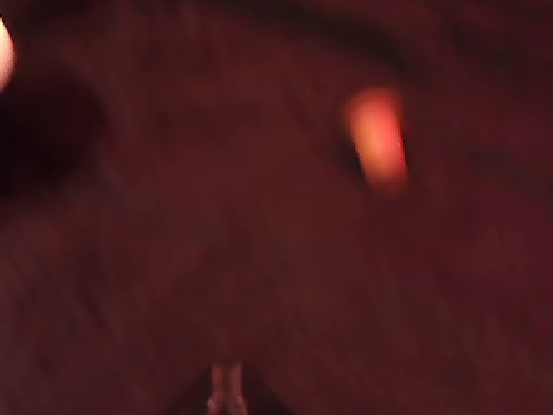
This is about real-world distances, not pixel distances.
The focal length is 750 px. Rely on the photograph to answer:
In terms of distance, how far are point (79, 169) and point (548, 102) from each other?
256 millimetres

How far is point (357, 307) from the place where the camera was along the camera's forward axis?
0.327 m

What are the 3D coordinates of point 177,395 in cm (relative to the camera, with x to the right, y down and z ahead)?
(-3.7, 7.1, 28.1)

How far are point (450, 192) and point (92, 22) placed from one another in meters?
0.209

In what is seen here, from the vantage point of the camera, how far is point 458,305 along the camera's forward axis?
34.1 centimetres

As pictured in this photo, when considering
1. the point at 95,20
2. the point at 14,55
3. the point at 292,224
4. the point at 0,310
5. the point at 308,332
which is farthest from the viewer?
the point at 95,20

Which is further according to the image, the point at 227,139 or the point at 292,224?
the point at 227,139

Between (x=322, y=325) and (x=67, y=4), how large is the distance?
228mm

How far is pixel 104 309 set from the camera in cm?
29.7

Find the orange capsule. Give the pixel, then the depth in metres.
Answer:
(378, 134), 0.377 metres

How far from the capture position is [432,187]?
38.3 centimetres

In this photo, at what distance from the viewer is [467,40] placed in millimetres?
437

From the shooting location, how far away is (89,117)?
0.359m

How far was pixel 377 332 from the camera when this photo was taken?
32.2 centimetres

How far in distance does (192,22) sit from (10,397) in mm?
241

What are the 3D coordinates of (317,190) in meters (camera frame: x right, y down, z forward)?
(0.019, -0.008, 0.365)

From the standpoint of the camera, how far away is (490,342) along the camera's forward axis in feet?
1.091

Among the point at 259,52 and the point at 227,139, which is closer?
the point at 227,139
